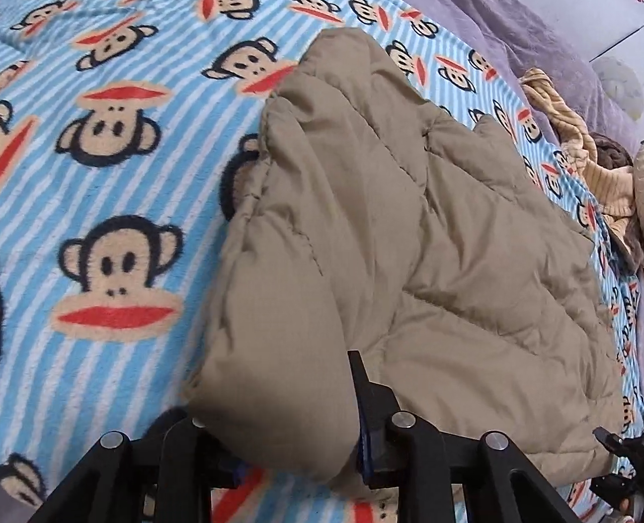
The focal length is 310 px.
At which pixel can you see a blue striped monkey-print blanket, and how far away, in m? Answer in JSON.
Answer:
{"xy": [49, 199], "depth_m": 0.129}

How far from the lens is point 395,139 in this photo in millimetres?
168

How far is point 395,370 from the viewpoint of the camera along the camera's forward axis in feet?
0.45

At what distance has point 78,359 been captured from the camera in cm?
11.1

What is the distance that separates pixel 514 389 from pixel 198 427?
0.522 ft

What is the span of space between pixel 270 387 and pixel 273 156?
0.08 meters

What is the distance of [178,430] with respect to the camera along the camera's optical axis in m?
0.07

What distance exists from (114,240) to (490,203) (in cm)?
23.7

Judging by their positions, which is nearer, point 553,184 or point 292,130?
point 292,130

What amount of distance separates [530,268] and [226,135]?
0.735 feet

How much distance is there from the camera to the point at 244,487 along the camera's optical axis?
0.406 ft

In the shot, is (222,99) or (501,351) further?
(222,99)

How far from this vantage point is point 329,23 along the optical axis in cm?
27.8

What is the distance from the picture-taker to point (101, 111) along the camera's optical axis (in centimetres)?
15.5

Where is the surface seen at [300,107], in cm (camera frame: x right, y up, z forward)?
(-0.9, 6.9, 12.8)

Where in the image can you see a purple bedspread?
[477, 3]

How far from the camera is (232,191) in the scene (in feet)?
0.60

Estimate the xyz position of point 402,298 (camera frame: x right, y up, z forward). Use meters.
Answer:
(0.041, -0.018, 0.154)

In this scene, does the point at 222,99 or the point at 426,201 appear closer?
the point at 426,201

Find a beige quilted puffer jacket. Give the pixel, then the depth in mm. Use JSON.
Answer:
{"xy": [427, 219], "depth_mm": 167}
